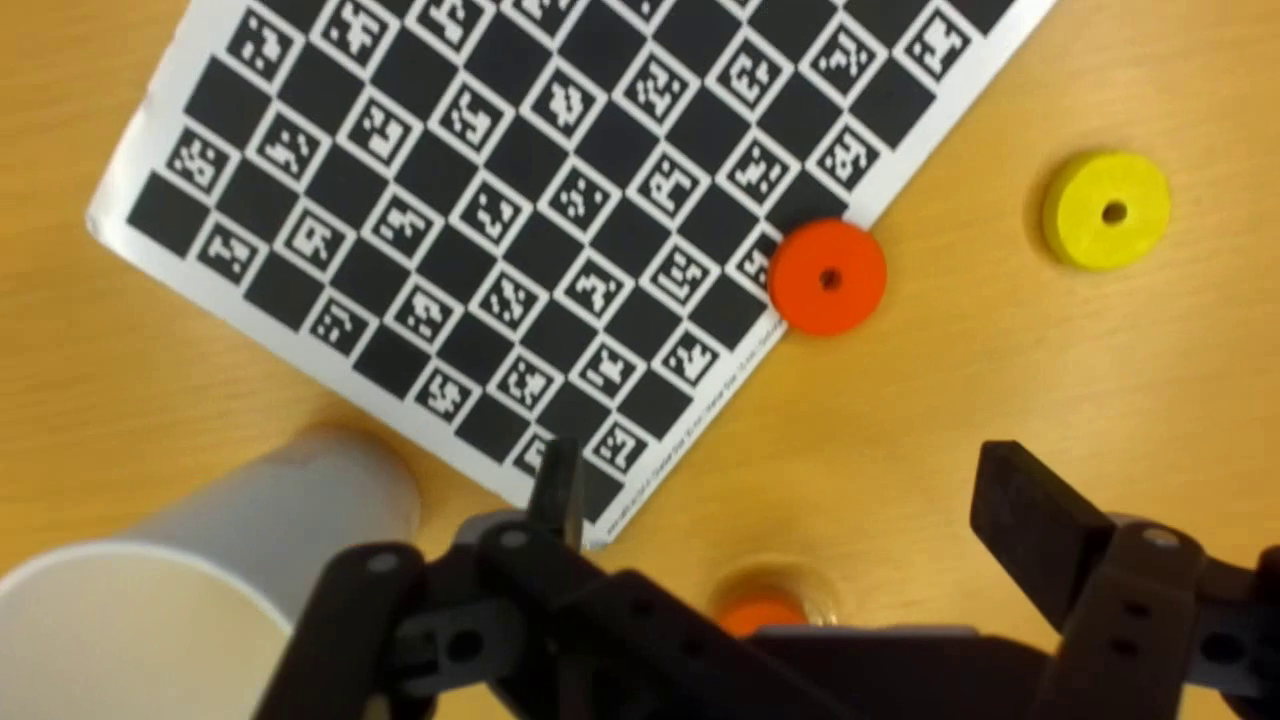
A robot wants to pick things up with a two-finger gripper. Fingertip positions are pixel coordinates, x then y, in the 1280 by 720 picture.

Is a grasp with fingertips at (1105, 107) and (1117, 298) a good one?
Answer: Yes

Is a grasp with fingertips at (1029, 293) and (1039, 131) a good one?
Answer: No

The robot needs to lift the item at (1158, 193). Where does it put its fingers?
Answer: [[1069, 298], [1135, 118]]

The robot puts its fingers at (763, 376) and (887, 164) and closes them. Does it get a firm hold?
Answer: Yes

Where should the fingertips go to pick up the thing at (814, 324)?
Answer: [[762, 344], [882, 199]]

